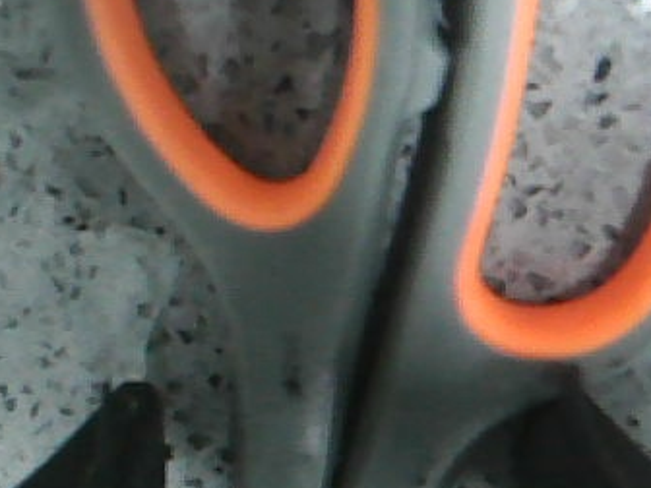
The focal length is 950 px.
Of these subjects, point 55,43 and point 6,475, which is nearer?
point 55,43

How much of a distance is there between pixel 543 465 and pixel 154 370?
52mm

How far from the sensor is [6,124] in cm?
11.8

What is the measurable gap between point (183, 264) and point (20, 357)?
2.7 centimetres

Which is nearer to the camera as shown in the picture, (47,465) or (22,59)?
(47,465)

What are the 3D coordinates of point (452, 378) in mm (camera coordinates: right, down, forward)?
(15, 16, 114)

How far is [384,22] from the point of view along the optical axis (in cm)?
9.8

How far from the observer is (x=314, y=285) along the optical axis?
11.0 centimetres

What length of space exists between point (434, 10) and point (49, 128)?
0.165 feet

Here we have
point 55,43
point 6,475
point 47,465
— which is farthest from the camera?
point 6,475

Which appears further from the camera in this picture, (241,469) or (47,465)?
(241,469)

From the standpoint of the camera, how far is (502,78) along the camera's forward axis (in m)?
0.099

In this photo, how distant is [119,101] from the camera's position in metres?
0.105

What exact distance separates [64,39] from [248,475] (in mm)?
58

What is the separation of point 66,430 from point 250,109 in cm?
5.3

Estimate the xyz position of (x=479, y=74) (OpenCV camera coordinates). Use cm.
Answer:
(1.6, -1.8, 10.0)

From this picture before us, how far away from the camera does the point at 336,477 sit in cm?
12.3

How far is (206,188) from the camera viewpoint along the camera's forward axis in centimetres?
10.7

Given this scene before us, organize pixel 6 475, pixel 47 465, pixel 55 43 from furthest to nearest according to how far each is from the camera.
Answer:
pixel 6 475, pixel 55 43, pixel 47 465

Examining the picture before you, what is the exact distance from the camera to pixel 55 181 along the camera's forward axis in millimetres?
120

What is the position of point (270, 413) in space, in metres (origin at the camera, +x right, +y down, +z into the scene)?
(-0.007, 0.020, 0.118)

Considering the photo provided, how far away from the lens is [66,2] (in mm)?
103
